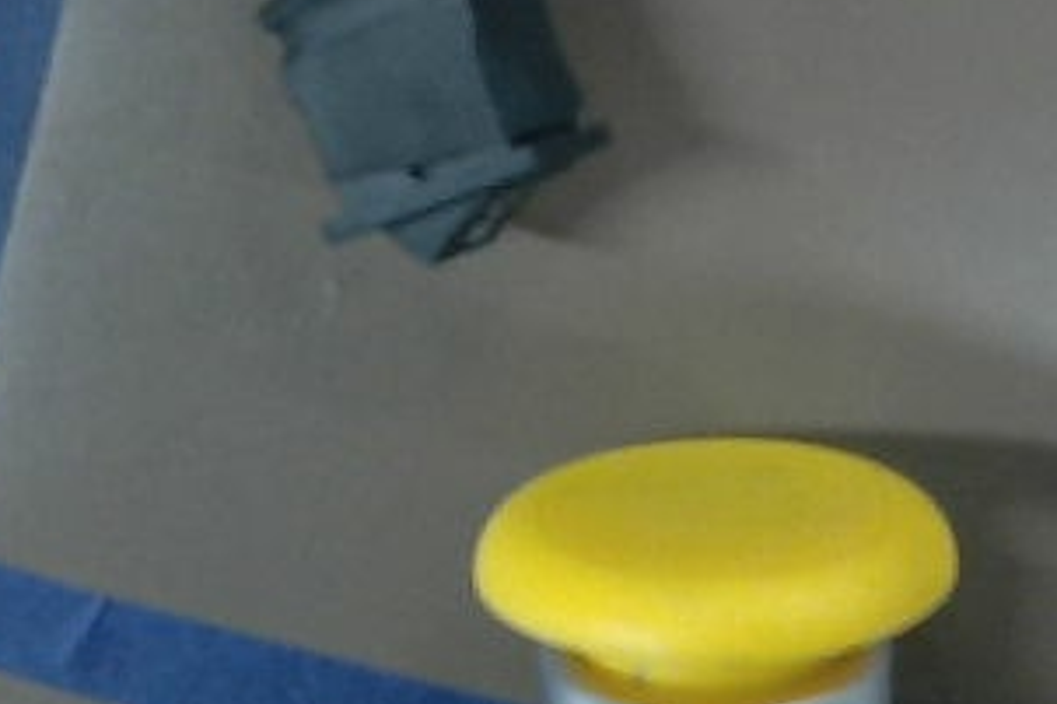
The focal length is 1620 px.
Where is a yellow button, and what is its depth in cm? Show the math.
Pixel: (722, 569)
Endpoints: (481, 588), (952, 552)
Span in the image = sqrt((952 - 481)**2 + (588 - 552)**2) = 472 px
True span ~ 3.8 cm
Distance = focal length * true span / span in the image = 1620 * 3.8 / 472 = 13.0 cm
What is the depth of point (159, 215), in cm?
14.7
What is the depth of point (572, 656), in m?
0.13
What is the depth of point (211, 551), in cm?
15.2
